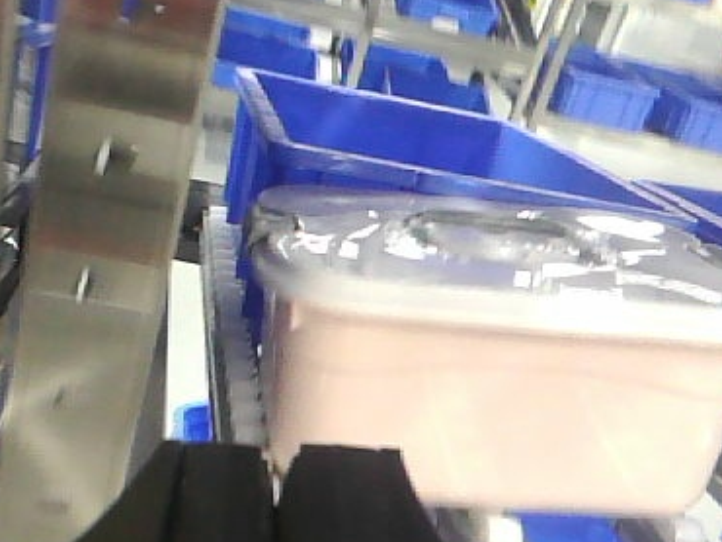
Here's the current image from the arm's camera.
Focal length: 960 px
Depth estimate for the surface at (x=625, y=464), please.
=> I'd say 59.3 cm.
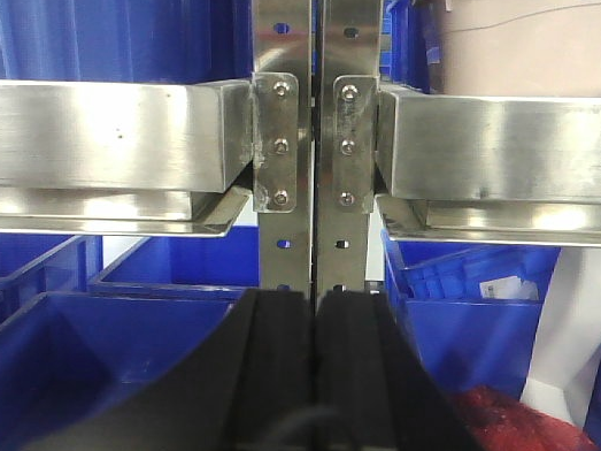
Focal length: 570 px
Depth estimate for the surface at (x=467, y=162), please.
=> I'd say 37.1 cm.
